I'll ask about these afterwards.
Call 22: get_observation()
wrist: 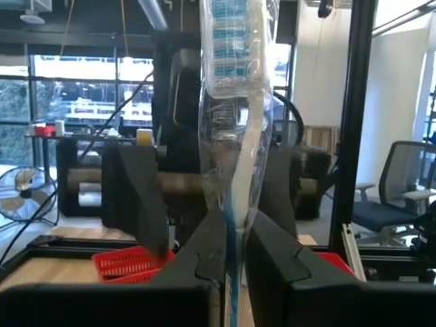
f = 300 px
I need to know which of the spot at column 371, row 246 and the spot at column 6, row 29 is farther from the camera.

spot at column 6, row 29

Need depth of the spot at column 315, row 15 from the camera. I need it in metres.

4.53

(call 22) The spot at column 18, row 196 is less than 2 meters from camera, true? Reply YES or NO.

NO

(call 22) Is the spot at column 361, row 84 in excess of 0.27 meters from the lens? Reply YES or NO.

YES

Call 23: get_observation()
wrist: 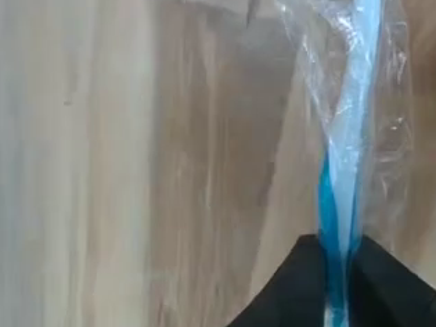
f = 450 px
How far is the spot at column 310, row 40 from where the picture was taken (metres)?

0.11

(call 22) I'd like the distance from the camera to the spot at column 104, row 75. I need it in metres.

4.39

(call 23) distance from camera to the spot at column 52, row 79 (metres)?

0.14

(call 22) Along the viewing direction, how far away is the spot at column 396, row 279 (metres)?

0.70

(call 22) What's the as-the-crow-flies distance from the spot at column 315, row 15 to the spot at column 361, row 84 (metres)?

4.58

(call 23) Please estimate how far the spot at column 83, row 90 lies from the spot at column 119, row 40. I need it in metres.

0.02

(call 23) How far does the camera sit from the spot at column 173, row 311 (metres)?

0.14

